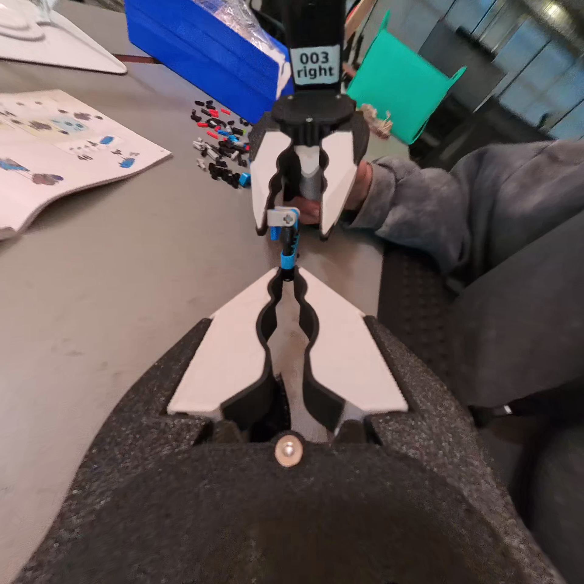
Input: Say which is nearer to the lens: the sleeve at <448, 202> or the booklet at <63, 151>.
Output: Pretty sure it's the booklet.
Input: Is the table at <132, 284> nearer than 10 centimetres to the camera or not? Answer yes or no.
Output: no
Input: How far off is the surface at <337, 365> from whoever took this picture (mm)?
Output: Its depth is about 75 millimetres.
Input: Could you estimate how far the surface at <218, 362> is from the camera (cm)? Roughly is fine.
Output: Roughly 8 centimetres.
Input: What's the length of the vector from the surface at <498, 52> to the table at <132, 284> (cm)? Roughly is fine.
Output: The distance is about 751 centimetres.
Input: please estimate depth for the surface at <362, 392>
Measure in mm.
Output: It's roughly 68 millimetres from the lens.
